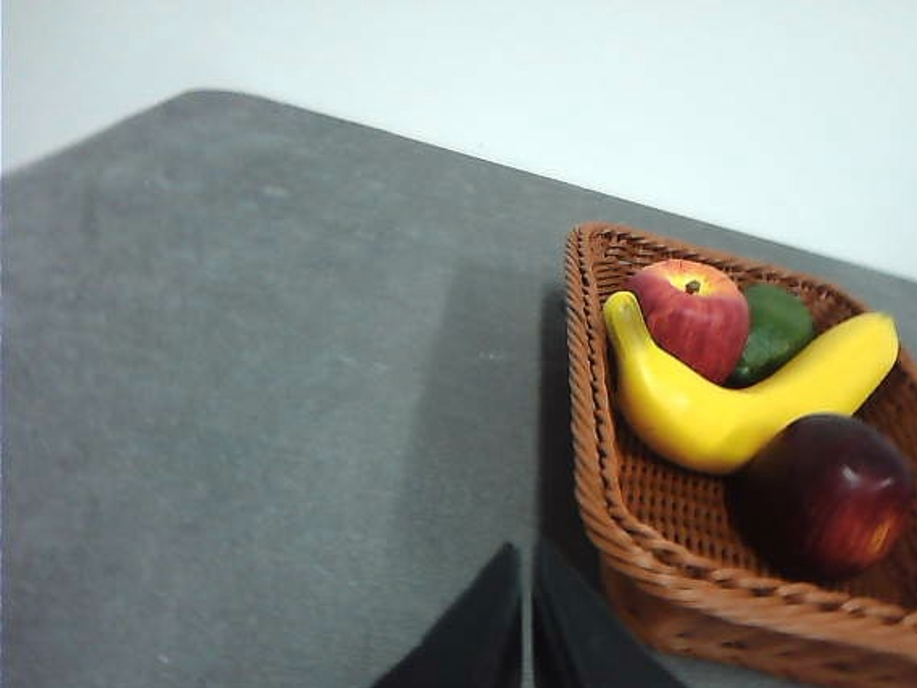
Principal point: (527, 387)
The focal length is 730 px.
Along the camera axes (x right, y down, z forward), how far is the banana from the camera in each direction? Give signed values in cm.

(8.8, 0.7, 32.4)

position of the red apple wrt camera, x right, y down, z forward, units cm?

(7.7, -3.5, 34.5)

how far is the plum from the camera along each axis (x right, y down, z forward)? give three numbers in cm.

(11.4, 4.0, 28.0)

